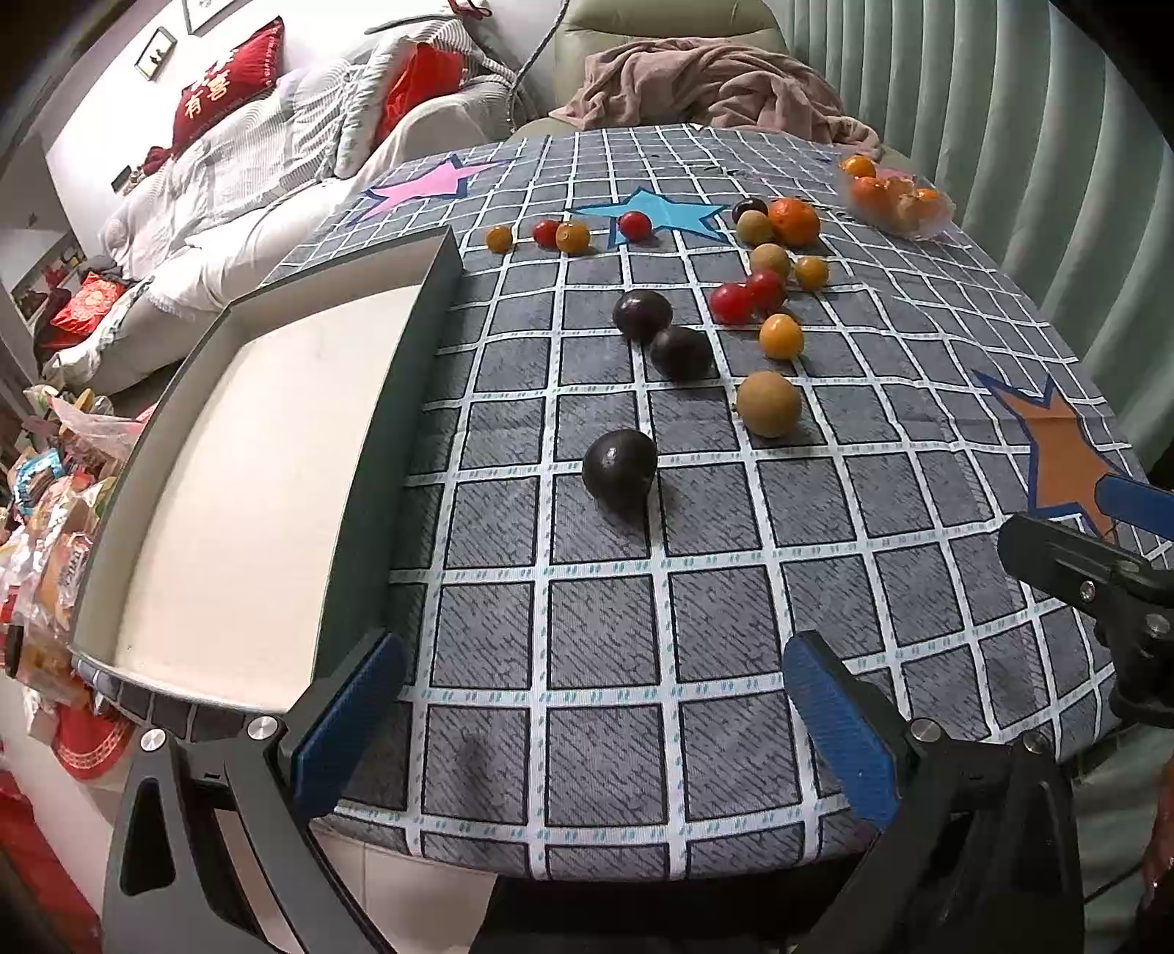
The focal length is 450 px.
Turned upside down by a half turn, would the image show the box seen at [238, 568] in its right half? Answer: Yes.
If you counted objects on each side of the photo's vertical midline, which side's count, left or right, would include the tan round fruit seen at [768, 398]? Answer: Right.
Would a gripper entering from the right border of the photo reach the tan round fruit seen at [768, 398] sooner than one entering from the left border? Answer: Yes.
